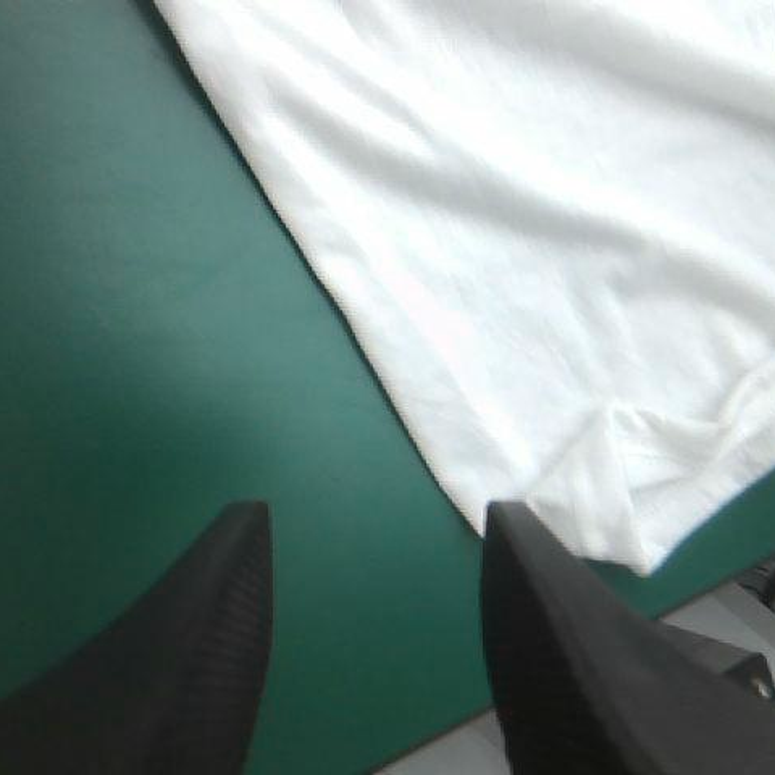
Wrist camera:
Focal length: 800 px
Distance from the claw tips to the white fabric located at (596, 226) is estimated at 8.3 inches.
